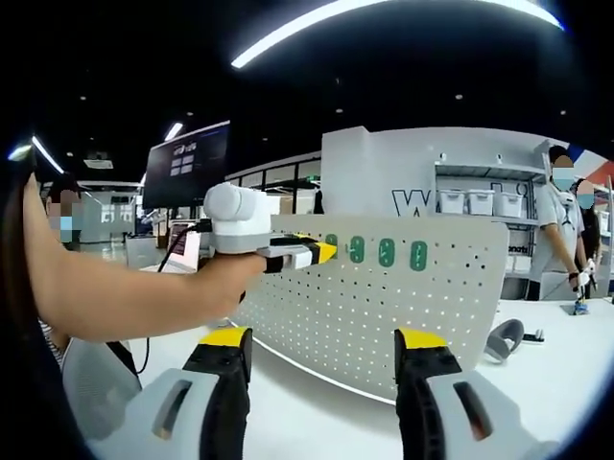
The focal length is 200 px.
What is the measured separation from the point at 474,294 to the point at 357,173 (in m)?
2.766

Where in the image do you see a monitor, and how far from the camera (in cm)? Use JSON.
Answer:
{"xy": [187, 163], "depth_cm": 71.5}

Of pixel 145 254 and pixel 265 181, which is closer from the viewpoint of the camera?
pixel 145 254

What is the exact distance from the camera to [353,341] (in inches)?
13.54

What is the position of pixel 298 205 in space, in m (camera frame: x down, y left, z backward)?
(-0.625, 0.419, -4.229)

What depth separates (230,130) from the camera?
0.699 meters

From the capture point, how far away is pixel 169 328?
0.158 meters

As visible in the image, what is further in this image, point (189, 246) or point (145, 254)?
point (145, 254)

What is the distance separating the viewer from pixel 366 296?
0.328m

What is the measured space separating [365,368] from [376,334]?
8.8cm

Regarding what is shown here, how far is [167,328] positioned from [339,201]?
2.897 m

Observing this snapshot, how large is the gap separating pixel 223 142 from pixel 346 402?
91.9cm

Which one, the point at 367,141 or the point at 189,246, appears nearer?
the point at 189,246

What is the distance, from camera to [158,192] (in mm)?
753

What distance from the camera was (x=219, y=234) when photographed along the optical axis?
0.645ft

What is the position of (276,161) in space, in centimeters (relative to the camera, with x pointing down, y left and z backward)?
(-173.3, 98.5, -447.3)

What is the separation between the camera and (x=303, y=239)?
324mm

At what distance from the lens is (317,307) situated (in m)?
0.391
